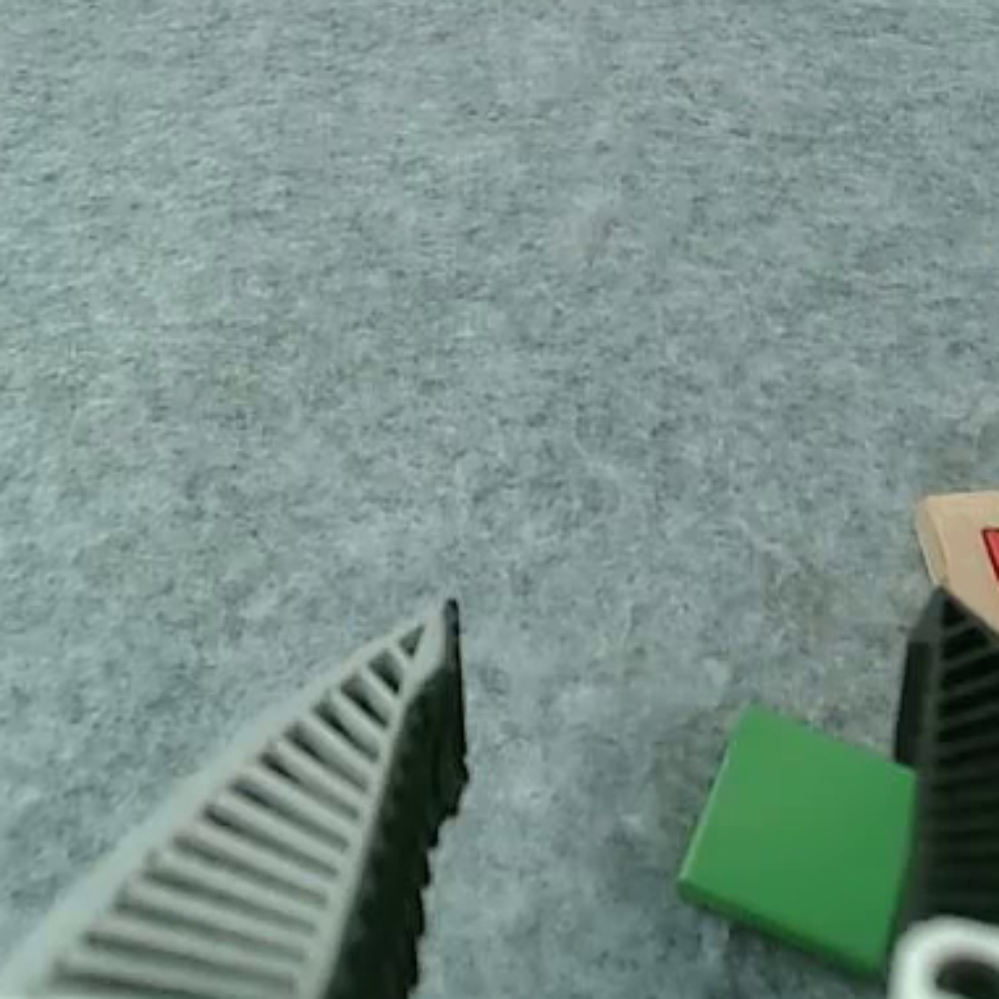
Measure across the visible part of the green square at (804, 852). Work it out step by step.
Real size ≈ 3.3 cm
Edge pixels: (772, 938), (847, 744)
Apparent size = sqrt((847 - 772)^2 + (938 - 744)^2) = 208 px
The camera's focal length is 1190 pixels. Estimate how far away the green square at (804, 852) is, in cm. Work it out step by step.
Distance from the camera = focal length * real size / apparent size = 1190 * 3.3 / 208 = 18.9 cm
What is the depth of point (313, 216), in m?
0.278
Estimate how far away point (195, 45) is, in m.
0.307
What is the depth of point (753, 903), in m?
0.179
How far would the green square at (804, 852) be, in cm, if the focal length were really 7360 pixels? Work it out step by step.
Distance from the camera = focal length * real size / apparent size = 7360 * 3.3 / 208 = 116.8 cm
